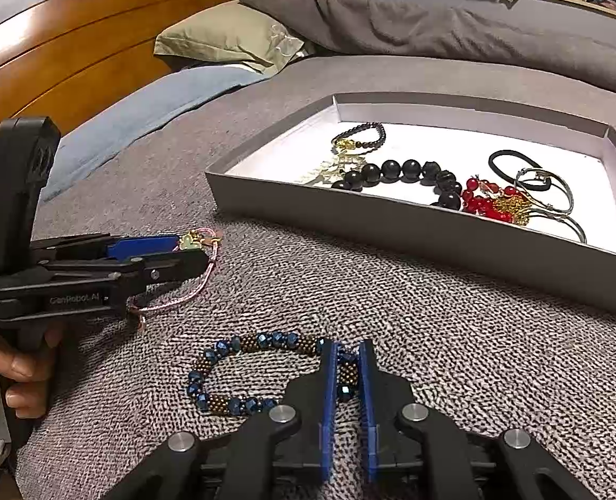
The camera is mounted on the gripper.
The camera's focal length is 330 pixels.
estimated depth of the grey shallow box at (x=428, y=232) = 0.144 meters
nearer item, pixel (x=247, y=447) vs the green pillow at (x=232, y=37) = Pixel (x=247, y=447)
pixel (x=299, y=353) range from camera = 0.131 meters
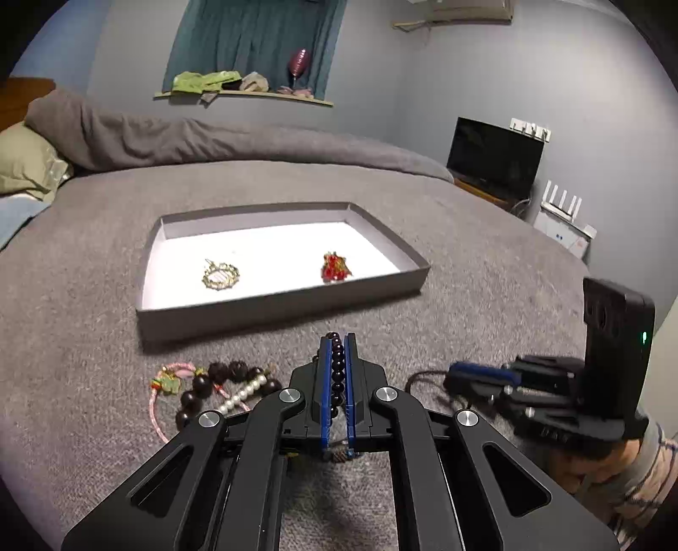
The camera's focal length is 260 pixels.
estimated depth of pixel (x=420, y=201) = 0.661 meters
nearer item, the grey box at (x=280, y=305) vs the gold ornament at (x=220, y=274) = The grey box
pixel (x=261, y=388) range from camera = 0.158 meters
